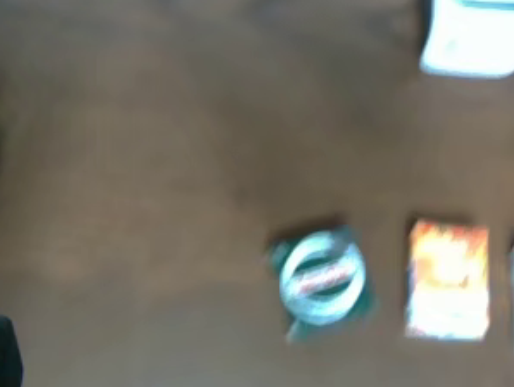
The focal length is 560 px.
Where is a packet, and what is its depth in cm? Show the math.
Location: (449, 287)
Edges: (447, 223), (447, 339)
Size in the image = 339 - 223 = 116 px
Actual size ≈ 8.2 cm
Distance = focal length · actual size / size in the image = 560 · 8.2 / 116 = 39.6 cm
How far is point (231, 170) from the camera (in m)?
0.45
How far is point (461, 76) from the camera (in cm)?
49.9
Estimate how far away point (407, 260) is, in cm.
42.3
